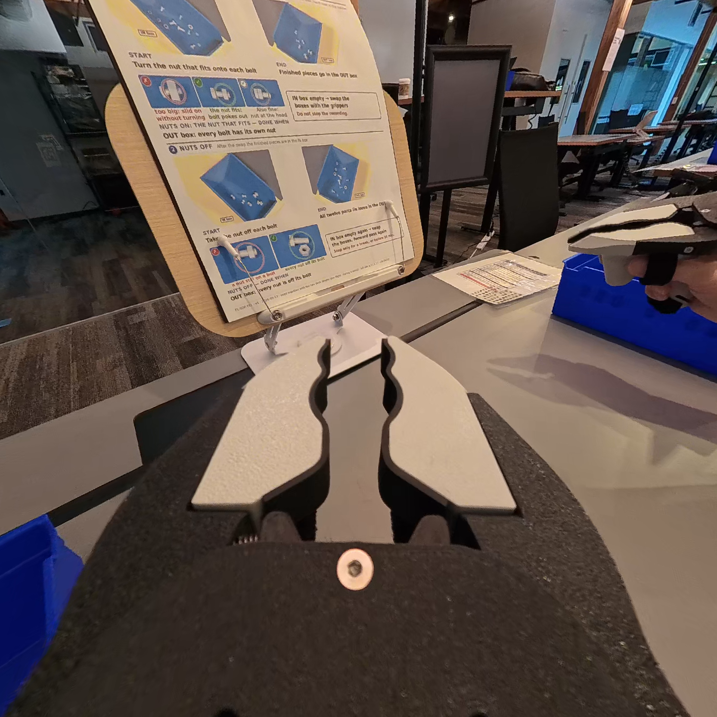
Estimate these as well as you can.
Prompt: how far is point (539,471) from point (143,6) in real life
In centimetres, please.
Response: About 43.3cm, straight-line.

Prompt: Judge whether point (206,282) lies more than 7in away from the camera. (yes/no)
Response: yes

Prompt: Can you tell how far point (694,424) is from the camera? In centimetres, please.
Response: It's roughly 36.6cm from the lens.

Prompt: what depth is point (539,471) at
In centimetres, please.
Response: Estimated at 7.1cm.

